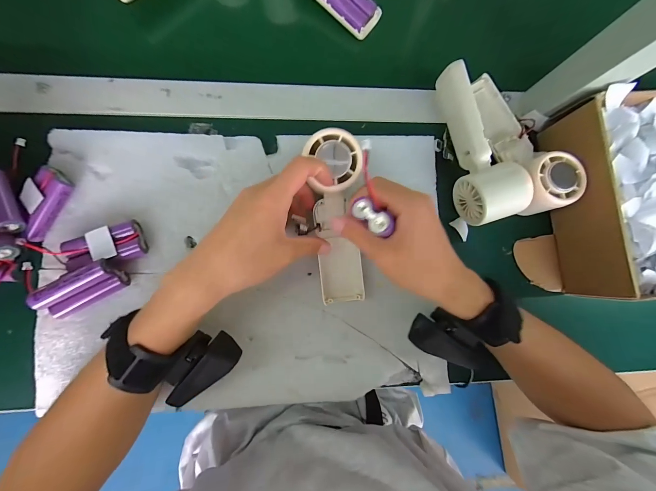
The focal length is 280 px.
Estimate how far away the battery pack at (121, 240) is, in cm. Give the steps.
Edge pixels: (62, 253), (144, 235)
True span: about 8.1 cm
Span in pixels = sqrt((144 - 62)^2 + (253 - 235)^2) = 84 px
Distance = focal length * true span / span in pixels = 280 * 8.1 / 84 = 27.0 cm
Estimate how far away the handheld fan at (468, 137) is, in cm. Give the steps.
Edge pixels: (439, 76), (518, 213)
True span: about 17.0 cm
Span in pixels = sqrt((518 - 439)^2 + (213 - 76)^2) = 158 px
Distance = focal length * true span / span in pixels = 280 * 17.0 / 158 = 30.1 cm
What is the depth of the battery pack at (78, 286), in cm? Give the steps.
Edge pixels: (35, 310), (117, 269)
True span: about 8.5 cm
Span in pixels = sqrt((117 - 35)^2 + (310 - 269)^2) = 92 px
Distance = focal length * true span / span in pixels = 280 * 8.5 / 92 = 25.9 cm
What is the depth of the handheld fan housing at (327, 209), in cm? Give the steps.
Edge pixels: (328, 127), (331, 303)
True span: about 17.1 cm
Span in pixels = sqrt((331 - 328)^2 + (303 - 127)^2) = 176 px
Distance = focal length * true span / span in pixels = 280 * 17.1 / 176 = 27.2 cm
